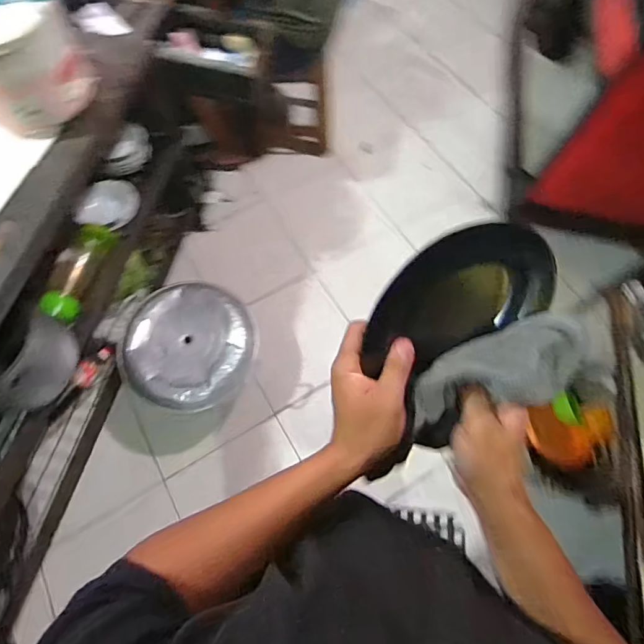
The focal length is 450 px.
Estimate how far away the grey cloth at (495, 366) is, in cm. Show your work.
Endpoints: (414, 387), (588, 348)
Real span: about 15.8 cm
Span in pixels = sqrt((588 - 414)^2 + (387 - 348)^2) = 178 px
Distance = focal length * real span / span in pixels = 450 * 15.8 / 178 = 39.9 cm
